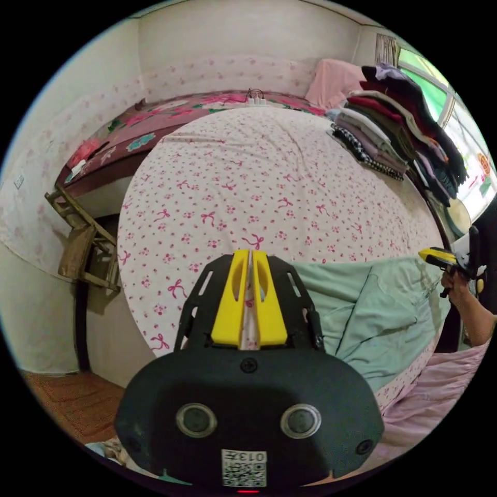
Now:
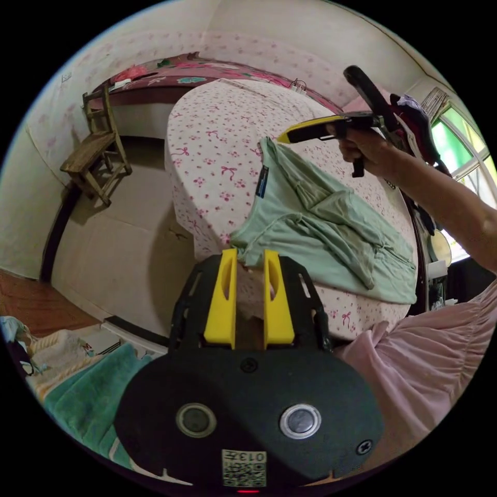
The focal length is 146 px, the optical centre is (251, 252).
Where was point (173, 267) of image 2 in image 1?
hidden
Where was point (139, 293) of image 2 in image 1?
hidden
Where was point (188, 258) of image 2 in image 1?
hidden
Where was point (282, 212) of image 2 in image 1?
hidden
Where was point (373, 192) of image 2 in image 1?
[392, 222]
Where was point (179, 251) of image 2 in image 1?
hidden
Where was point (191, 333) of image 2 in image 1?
on the gripper
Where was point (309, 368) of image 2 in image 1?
on the gripper
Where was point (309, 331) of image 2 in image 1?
on the gripper
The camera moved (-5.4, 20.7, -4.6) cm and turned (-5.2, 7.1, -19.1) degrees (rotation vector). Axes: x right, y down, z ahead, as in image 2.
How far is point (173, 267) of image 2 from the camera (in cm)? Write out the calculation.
In image 1: hidden, so can't triangulate
Depth by eye ≈ 79.7 cm
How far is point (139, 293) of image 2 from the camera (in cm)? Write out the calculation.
In image 1: hidden, so can't triangulate
Depth by eye ≈ 68.7 cm
